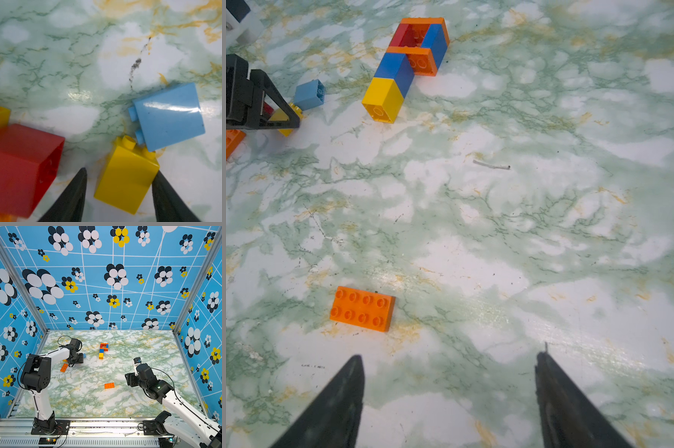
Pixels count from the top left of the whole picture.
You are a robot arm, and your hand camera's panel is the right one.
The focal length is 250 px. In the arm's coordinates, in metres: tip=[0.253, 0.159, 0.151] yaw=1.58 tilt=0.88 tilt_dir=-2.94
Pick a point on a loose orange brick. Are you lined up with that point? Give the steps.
Loose orange brick: at (364, 309)
Where the gripper would land if it went straight down: (485, 352)
Offset right in the picture ~ -0.115 m
Offset up in the picture ~ 0.034 m
Picture right, in the arm's axes = (cos(yaw), sin(yaw)) = (cos(1.58), sin(1.58)) = (-0.009, 1.000)
Picture up, in the arm's axes = (-sin(yaw), cos(yaw)) = (-1.000, -0.009)
Move = offset right * picture right + offset up * picture up = -0.115 * (-0.009, 1.000) + 0.034 * (-1.000, -0.009) = (-0.033, -0.115) m
New position = tip + move = (0.253, 0.159) + (-0.033, -0.115) = (0.220, 0.044) m
Distance to move = sqrt((-0.033)**2 + (-0.115)**2) = 0.120 m
Lined up (within 0.02 m)? 0.120 >= 0.02, so no
